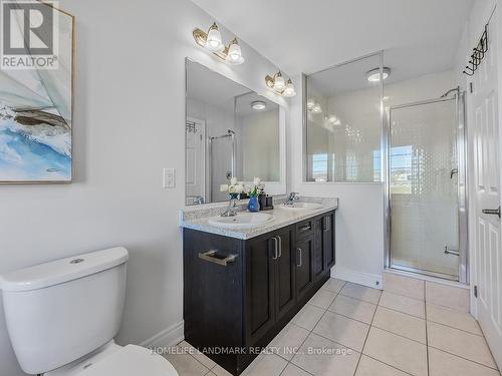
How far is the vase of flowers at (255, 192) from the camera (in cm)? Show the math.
Edges: (258, 178), (252, 212)
True size ≈ 31.7 cm
Size in the image = √((258 − 252)² + (212 − 178)²) = 35 px
Focal length ≈ 230 px
Depth = focal length × true size ÷ size in the image = 230 × 31.7 ÷ 35 = 208.3 cm
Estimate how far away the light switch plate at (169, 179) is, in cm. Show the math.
Edges: (169, 168), (168, 188)
True size ≈ 13.2 cm
Size in the image = √((169 − 168)² + (188 − 168)²) = 20 px
Depth = focal length × true size ÷ size in the image = 230 × 13.2 ÷ 20 = 151.8 cm
